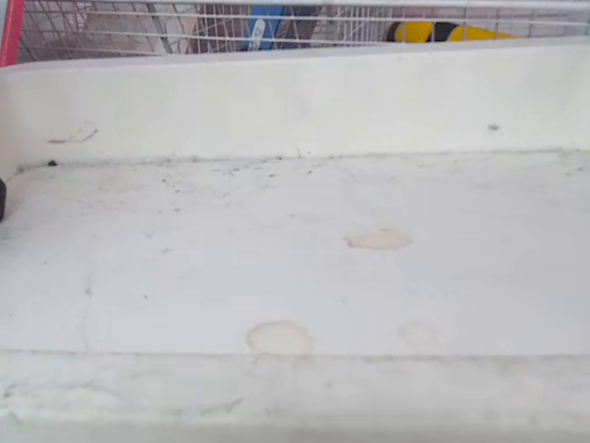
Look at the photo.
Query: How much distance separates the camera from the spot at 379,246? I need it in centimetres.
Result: 17.1 cm
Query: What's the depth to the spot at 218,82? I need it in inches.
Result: 9.8 in
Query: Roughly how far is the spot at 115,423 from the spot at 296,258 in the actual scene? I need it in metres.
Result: 0.086 m
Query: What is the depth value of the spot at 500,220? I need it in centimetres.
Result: 18.7 cm
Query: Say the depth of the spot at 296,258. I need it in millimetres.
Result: 164 mm
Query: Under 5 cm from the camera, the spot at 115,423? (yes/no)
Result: no
